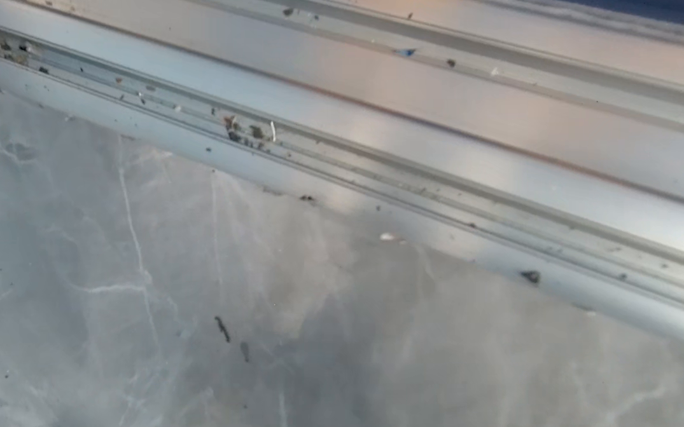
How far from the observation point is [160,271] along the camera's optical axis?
0.103 m

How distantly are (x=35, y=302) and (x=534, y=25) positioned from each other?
0.160 metres

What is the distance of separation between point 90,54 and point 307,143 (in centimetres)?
7.7

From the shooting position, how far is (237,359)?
10.1 cm

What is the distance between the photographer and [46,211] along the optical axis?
0.107 meters

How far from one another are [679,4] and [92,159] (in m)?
0.152

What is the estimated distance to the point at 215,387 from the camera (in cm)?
10.2

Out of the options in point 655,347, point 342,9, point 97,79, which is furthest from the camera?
point 342,9

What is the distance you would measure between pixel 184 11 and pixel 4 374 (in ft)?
0.431

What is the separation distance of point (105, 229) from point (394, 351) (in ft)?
0.260

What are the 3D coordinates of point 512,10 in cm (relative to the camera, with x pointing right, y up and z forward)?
(4.4, 5.2, 14.4)

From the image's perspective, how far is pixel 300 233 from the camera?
0.101m

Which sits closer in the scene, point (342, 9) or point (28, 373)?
point (28, 373)

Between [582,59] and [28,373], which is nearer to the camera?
[28,373]

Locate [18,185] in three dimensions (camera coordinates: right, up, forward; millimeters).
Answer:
(-94, 9, 108)

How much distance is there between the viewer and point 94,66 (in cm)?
12.7

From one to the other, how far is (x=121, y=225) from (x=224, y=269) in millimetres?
31

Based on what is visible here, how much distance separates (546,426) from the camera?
0.314 feet

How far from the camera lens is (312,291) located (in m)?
0.100

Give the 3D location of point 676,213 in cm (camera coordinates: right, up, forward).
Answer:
(6.5, -0.1, 10.8)

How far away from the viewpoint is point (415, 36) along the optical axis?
0.145 meters

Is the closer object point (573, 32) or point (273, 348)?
point (273, 348)

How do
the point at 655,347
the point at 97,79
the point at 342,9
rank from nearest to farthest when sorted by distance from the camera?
the point at 655,347
the point at 97,79
the point at 342,9
